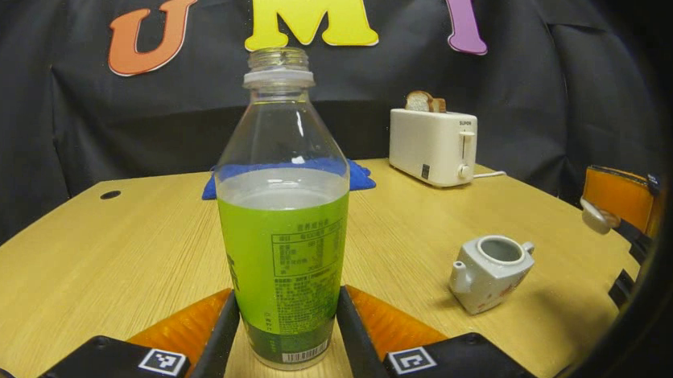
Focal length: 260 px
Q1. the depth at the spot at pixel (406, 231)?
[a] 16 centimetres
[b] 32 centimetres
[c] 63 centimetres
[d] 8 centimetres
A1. b

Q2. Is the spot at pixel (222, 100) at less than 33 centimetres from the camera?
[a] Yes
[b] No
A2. b

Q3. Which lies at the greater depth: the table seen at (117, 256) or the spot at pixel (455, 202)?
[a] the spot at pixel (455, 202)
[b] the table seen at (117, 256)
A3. a

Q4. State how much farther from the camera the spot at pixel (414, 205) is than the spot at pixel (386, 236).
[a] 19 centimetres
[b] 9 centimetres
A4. b

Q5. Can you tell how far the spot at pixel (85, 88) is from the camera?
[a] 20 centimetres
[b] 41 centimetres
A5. b

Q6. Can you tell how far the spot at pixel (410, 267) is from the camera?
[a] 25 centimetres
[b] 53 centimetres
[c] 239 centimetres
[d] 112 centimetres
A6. a

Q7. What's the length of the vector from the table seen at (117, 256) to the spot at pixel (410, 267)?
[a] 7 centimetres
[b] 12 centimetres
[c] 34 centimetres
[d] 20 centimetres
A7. c

